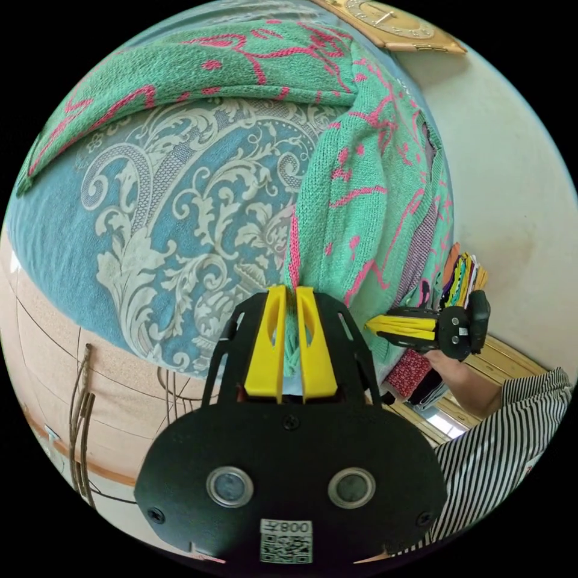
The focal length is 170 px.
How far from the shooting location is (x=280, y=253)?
217 millimetres

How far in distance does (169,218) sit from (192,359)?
0.172m

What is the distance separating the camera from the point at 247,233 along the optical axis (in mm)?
186

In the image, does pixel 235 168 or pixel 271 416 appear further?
pixel 235 168

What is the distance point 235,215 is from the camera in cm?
17.1

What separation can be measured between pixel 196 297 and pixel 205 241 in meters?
0.063

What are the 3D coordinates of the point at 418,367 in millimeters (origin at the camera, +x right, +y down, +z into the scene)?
(639, 368, 662)

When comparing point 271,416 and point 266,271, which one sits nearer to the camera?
point 271,416

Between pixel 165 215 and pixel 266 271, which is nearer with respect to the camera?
pixel 165 215

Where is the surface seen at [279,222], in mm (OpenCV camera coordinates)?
(-16, -90, 201)

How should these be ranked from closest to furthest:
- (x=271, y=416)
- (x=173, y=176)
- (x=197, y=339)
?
(x=271, y=416) < (x=173, y=176) < (x=197, y=339)

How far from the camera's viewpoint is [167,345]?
0.166 metres

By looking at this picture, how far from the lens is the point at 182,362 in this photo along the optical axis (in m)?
0.183

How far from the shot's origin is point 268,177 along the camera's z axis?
17.2 cm

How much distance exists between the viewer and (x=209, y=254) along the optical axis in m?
0.170

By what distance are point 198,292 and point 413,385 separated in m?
0.978

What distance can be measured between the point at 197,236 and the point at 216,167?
79 millimetres

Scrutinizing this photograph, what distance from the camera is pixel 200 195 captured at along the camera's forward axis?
0.143m

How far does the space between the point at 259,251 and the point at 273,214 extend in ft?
0.163

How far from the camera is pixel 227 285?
193mm

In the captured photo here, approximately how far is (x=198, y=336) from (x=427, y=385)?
1.399m

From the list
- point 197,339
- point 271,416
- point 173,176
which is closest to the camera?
point 271,416

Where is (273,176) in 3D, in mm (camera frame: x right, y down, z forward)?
(-23, -142, 175)
